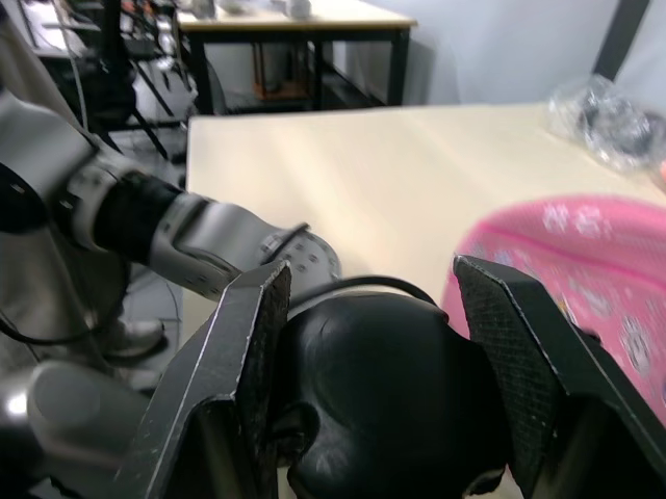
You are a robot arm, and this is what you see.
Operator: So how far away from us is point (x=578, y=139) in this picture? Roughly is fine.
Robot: 0.64 m
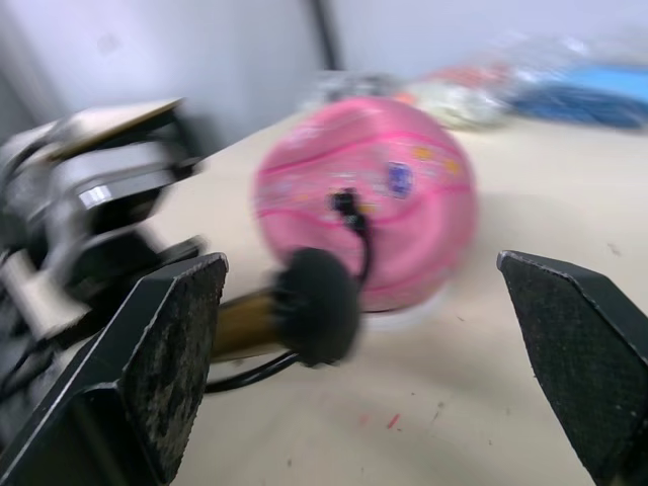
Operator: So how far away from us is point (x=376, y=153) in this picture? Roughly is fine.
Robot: 0.28 m
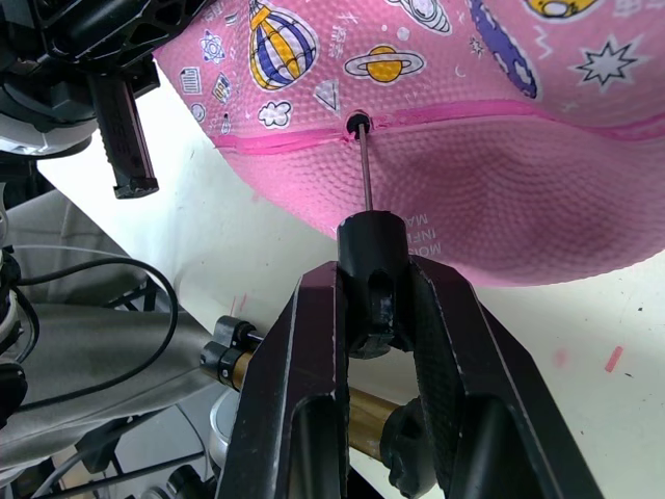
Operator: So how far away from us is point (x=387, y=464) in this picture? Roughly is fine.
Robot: 0.20 m
